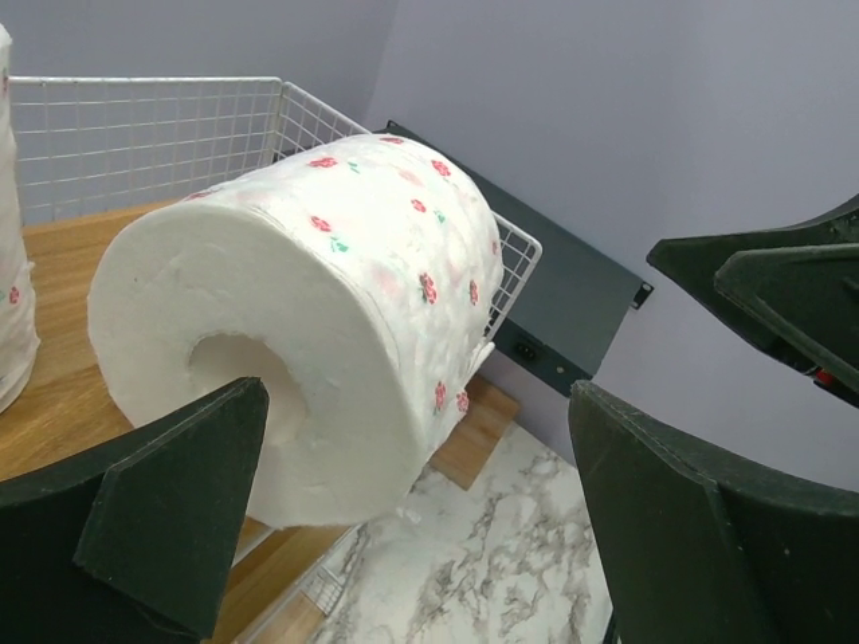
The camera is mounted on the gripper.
| the dotted paper towel roll at x=332, y=274 width, estimated (metres) | 0.15 |
| the dotted paper towel roll at x=332, y=274 camera distance (metres) | 0.13 |
